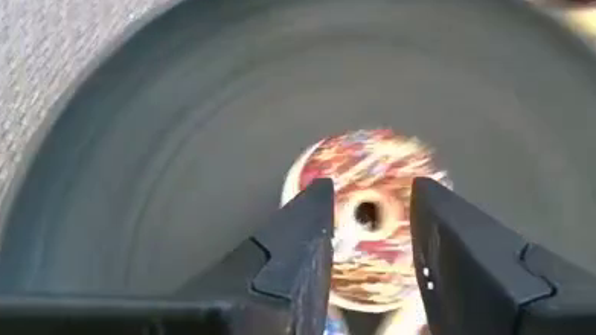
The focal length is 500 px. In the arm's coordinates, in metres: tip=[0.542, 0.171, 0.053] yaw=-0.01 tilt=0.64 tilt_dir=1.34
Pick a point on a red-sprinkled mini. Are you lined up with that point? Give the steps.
Red-sprinkled mini: at (365, 169)
Spot straight below the gripper: (347, 210)
Error right in the picture ≈ 0.005 m
Error up in the picture ≈ 0.012 m
Picture right, in the arm's axes = (cos(yaw), sin(yaw)) = (cos(-0.01), sin(-0.01)) = (1.000, -0.010)
Picture up, in the arm's axes = (-sin(yaw), cos(yaw)) = (0.010, 1.000)
Move = error right × picture right + error up × picture up = 0.005 × (1.000, -0.010) + 0.012 × (0.010, 1.000) = (0.005, 0.012) m
Target = tip + move = (0.542, 0.171) + (0.005, 0.012) = (0.547, 0.183) m
Length of the move = √(0.005² + 0.012²) = 0.013 m
Lined up (within 0.02 m)? 0.013 < 0.02, so yes
